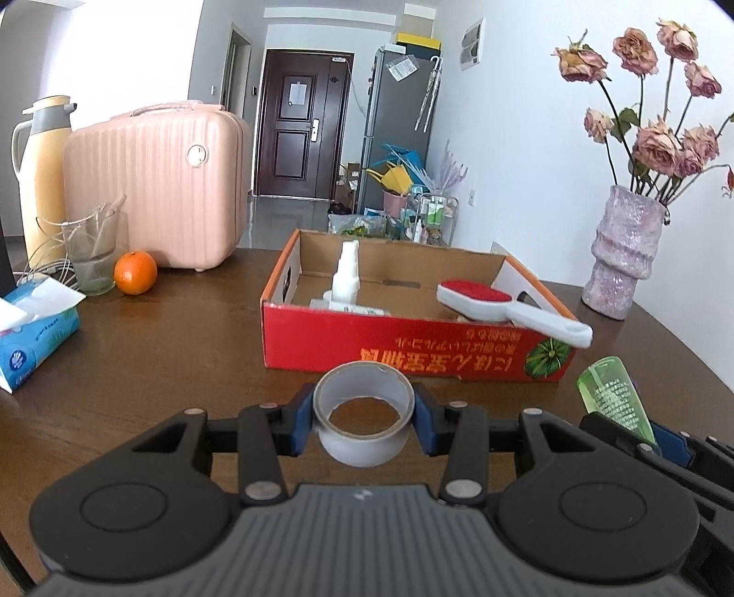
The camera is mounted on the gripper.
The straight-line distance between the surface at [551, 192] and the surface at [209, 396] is 4.1 ft.
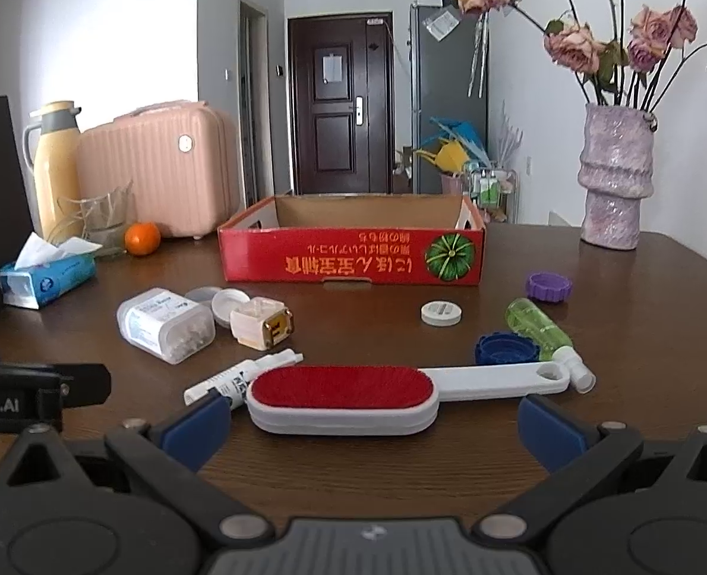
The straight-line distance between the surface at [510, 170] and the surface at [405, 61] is 9.5 ft.
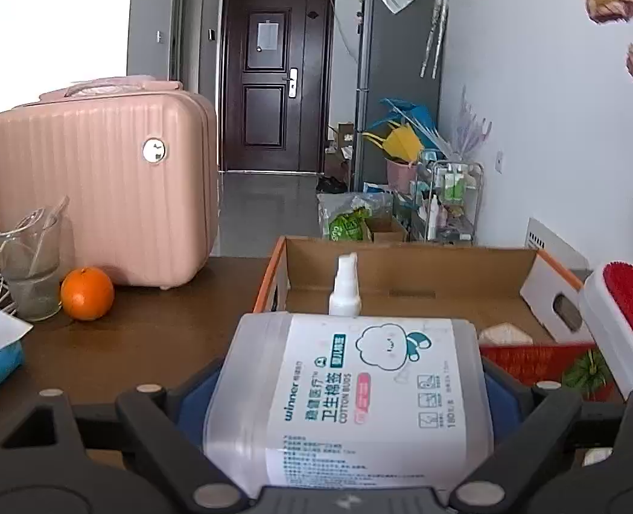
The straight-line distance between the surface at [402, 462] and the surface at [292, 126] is 15.5 ft.
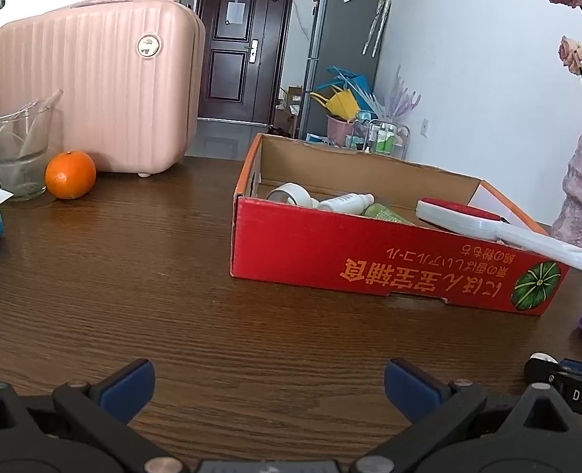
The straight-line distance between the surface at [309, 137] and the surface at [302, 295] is 9.0 ft.
